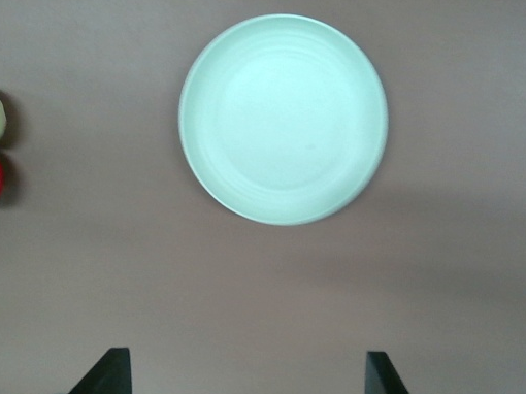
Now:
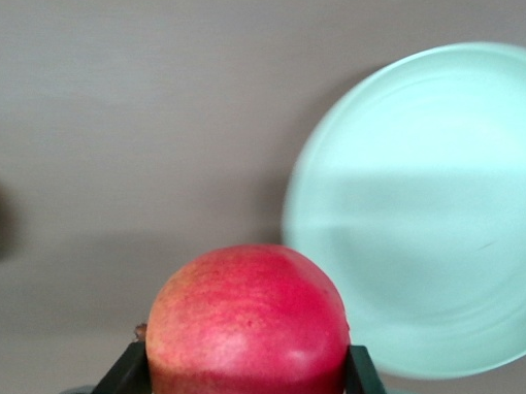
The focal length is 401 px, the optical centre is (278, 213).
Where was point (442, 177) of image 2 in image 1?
[284, 98]
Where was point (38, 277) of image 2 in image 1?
[40, 130]
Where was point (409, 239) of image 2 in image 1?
[261, 135]
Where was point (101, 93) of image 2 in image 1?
[84, 21]
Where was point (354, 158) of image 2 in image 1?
[228, 78]
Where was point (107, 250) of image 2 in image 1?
[81, 118]
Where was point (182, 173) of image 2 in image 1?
[128, 76]
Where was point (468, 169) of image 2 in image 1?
[300, 94]
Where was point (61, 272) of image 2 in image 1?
[53, 129]
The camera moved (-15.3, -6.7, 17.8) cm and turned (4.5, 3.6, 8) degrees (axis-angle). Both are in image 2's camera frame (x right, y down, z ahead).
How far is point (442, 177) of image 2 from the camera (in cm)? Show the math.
Match in image 1: (284, 98)
Lens distortion: small
Without the rotation = (284, 98) rotated by (-4.5, -3.6, -8) degrees = (245, 133)
Shift in x = 245 - 442 = -197 px
Pixels from centre = 245 - 278 = -33 px
Depth = (focal length * move right - pixels from centre * move ahead) / shift = (401 * (-15.3) - (-33) * 17.8) / (-197) = (-6135.3 - (-587.4)) / (-197) = -5547.9 / (-197) = 28.2 cm
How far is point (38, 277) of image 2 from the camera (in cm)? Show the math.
Match in image 1: (40, 130)
Lens distortion: small
Without the rotation = (40, 130) rotated by (-4.5, -3.6, -8) degrees = (0, 196)
Shift in y = 196 - 277 = -81 px
Pixels from centre = 196 - 213 = -17 px
Depth = (focal length * move down - pixels from centre * move ahead) / shift = (401 * (-6.7) - (-17) * 17.8) / (-81) = (-2686.7 - (-302.6)) / (-81) = -2384.1 / (-81) = 29.4 cm
